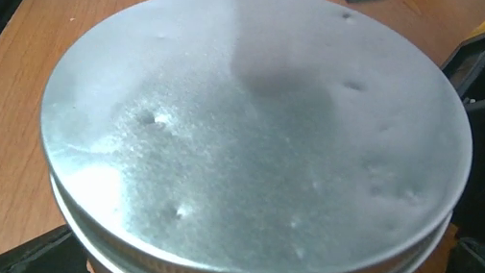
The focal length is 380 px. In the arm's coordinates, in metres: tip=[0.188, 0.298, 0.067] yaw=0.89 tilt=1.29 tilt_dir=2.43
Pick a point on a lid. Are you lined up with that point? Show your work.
Lid: at (246, 136)
Going straight down, the gripper lands at: (268, 254)
Offset right in the image ≈ -0.009 m
Offset up in the image ≈ -0.002 m
Image right, in the arm's axes = (cos(yaw), sin(yaw)) = (cos(0.89), sin(0.89)) = (0.629, 0.777)
Image up, in the arm's axes = (-sin(yaw), cos(yaw)) = (-0.777, 0.629)
Move = offset right · image right + offset up · image up = -0.009 · (0.629, 0.777) + (-0.002) · (-0.777, 0.629) = (-0.004, -0.008) m
Goal = tip + move = (0.188, 0.298) + (-0.004, -0.008) = (0.184, 0.290) m
Distance to move = √((-0.004)² + (-0.008)²) = 0.009 m
Lined up (within 0.02 m)? 0.009 < 0.02, so yes
